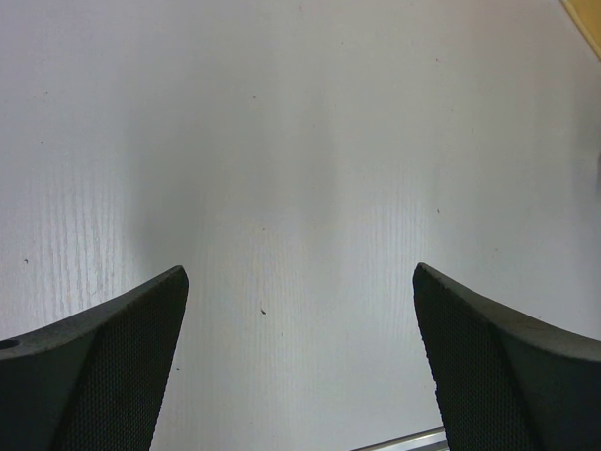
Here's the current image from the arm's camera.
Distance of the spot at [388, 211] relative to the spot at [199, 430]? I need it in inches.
9.0 inches
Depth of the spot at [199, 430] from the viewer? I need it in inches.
11.1 inches
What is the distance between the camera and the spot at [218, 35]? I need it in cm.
28.0 centimetres
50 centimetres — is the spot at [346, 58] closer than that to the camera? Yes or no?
yes
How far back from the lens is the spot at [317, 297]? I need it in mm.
315 millimetres
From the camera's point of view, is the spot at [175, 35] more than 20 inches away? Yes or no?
no
